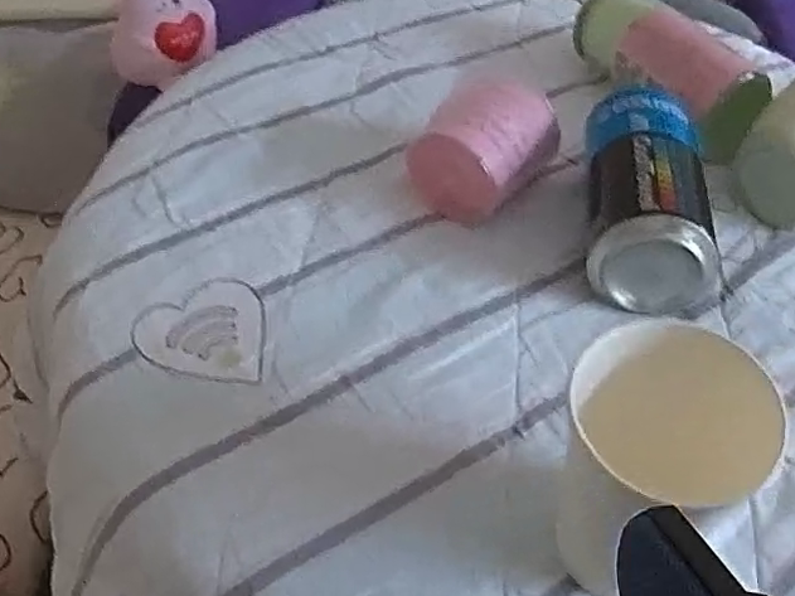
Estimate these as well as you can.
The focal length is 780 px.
**How wide is the pink cup at pixel (494, 134) where the fingers would close on it? Use millimeters. Leave out the unit.**
58

**Give me the range from the camera to the white paper cup at pixel (675, 418). Use millimeters. Leave out the unit.**
219

